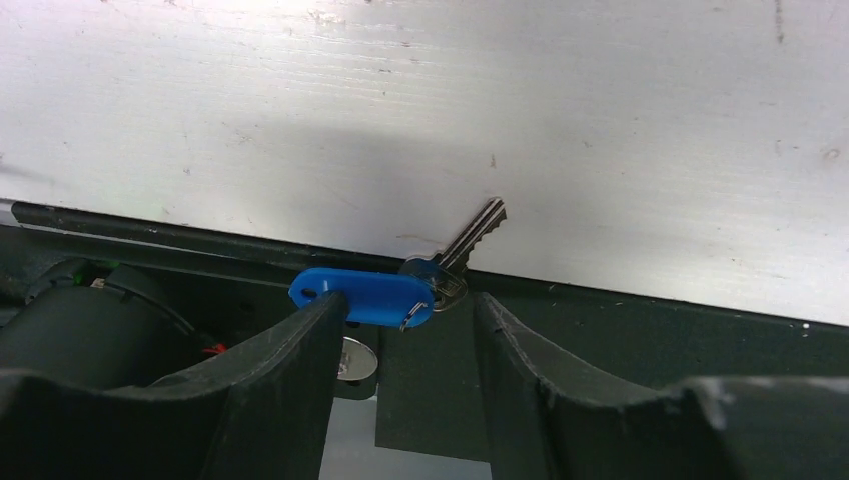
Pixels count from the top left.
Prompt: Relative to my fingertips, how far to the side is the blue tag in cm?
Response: 0.5 cm to the left.

